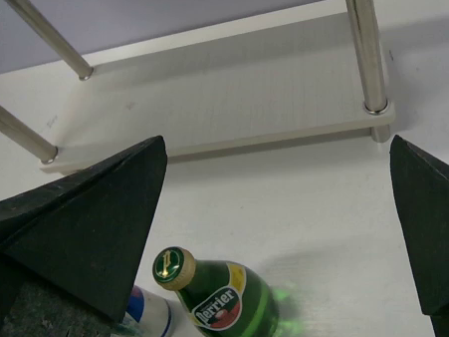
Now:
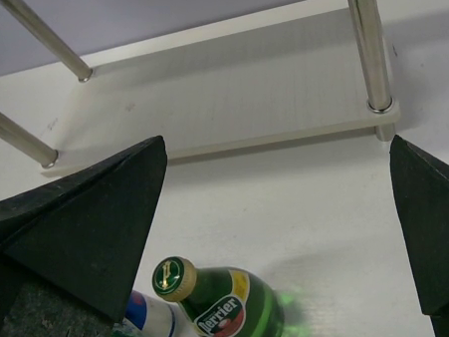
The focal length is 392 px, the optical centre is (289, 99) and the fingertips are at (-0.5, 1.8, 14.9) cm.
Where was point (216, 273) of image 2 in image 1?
[214, 265]
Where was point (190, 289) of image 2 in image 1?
[189, 279]
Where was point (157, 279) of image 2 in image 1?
[158, 268]
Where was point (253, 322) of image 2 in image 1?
[249, 314]
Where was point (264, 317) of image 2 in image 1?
[260, 310]
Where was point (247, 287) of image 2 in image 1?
[244, 280]
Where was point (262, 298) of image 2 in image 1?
[258, 291]
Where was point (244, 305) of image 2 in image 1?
[240, 297]
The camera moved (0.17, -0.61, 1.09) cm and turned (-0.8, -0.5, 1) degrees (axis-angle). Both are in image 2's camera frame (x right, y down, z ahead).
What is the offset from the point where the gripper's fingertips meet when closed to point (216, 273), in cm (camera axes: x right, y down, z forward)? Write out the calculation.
In image 1: (214, 265)
Lens distortion: small
Corrected for the turn = (214, 265) rotated by (0.8, 0.5, -1) degrees = (221, 260)
Shift in y = 260 − 273 = -13 px
Pixels from centre = 260 − 99 = 161 px
Depth = (focal length × move down − pixels from centre × move ahead) ÷ shift = (392 × (-0.61) − 161 × 1.09) ÷ (-13) = (-239.12 − 175.49) ÷ (-13) = -414.61 ÷ (-13) = 31.9 cm
Right of the camera = (x − centre x) × depth ÷ focal length = (216 − 289) × 31.9 ÷ 392 = -5.9 cm
Down from the camera = (y − centre y) × depth ÷ focal length = (273 − 99) × 31.9 ÷ 392 = 14.2 cm
Offset = (right, down, depth) − fingertips = (-5.9, 14.2, 31.9) − (-0.5, 1.8, 14.9) = (-5.4, 12.4, 17.0) cm
Between the fingers? no
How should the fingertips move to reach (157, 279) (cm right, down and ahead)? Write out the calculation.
In image 1: (158, 268)
Lens distortion: small
Corrected for the turn = (158, 268) rotated by (0.8, 0.5, -1) degrees = (165, 263)
Shift in y = 263 − 279 = -16 px
Pixels from centre = 263 − 99 = 164 px
Depth = (focal length × move down − pixels from centre × move ahead) ÷ shift = (392 × (-0.61) − 164 × 1.09) ÷ (-16) = (-239.12 − 178.76) ÷ (-16) = -417.88 ÷ (-16) = 26.1 cm
Right of the camera ≈ -8.9 cm
Down from the camera ≈ 12.1 cm
Offset = (right, down, depth) − fingertips = (-8.9, 12.1, 26.1) − (-0.5, 1.8, 14.9) = (-8.4, 10.3, 11.2) cm
Between the fingers? no
